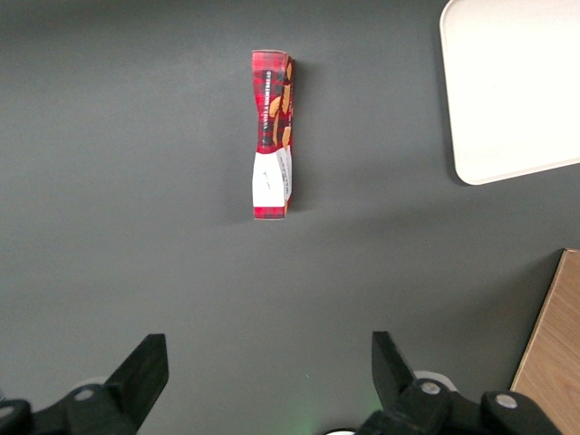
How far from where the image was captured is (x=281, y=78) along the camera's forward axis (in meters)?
0.419

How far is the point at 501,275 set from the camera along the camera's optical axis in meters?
0.589

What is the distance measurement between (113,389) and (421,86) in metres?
0.525

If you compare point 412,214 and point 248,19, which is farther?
point 412,214

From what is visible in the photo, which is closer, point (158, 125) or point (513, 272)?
point (158, 125)

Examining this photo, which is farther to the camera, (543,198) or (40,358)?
(40,358)

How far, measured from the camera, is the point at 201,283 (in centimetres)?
62.0

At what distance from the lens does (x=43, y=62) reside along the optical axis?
0.519 meters

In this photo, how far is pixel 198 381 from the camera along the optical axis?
27.14 inches

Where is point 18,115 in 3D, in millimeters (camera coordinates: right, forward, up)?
(-427, 544, 166)

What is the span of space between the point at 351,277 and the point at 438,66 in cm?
35.0

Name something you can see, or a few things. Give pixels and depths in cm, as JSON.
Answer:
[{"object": "tray", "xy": [507, 91], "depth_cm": 49.9}, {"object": "wooden cabinet", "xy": [554, 354], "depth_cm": 56.1}]

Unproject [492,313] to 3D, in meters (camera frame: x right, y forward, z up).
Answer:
(0.351, 0.613, -0.159)

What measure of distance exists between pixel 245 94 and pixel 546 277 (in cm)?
57.7

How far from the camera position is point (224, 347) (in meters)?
0.660

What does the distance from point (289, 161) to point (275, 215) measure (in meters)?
0.098

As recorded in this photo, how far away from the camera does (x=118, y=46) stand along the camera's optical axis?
19.99 inches

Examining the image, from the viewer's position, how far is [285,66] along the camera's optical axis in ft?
1.374
